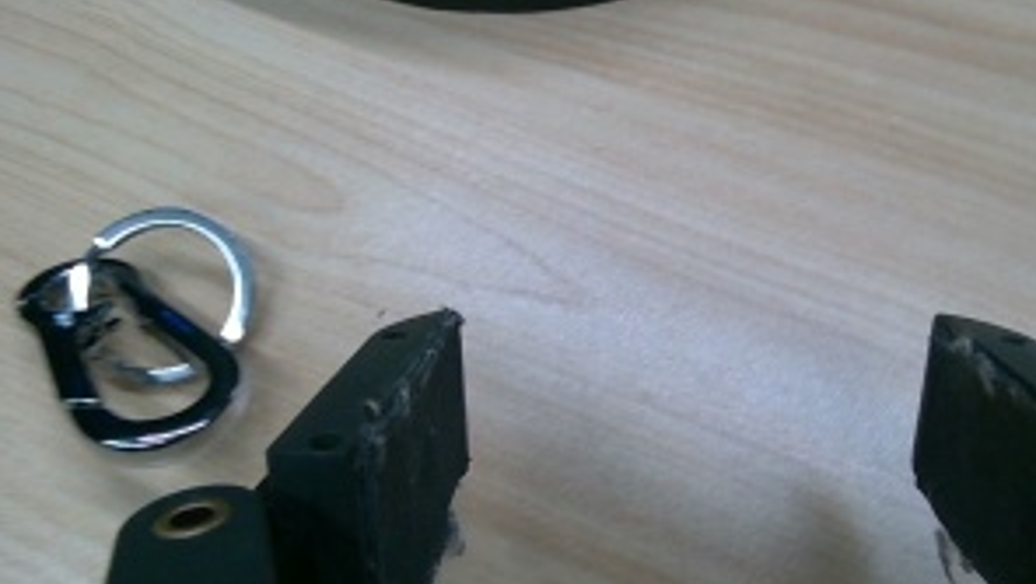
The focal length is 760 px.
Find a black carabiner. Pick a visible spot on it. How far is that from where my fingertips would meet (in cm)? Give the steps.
Where the fingertips would meet: at (688, 383), depth ~ 11.2 cm
Black carabiner: at (64, 319), depth ~ 11.9 cm
Forward = object depth - fingertip depth = 11.9 - 11.2 = 0.7 cm
Right of the fingertips ~ -9.8 cm
Down from the fingertips ~ -0.9 cm
Straight-line distance = sqrt(forward**2 + right**2 + down**2) = sqrt(0.7**2 + (-9.8)**2 + (-0.9)**2) = 9.9 cm
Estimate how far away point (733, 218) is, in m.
0.141
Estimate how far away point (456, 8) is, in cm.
16.2
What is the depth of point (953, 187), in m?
0.145
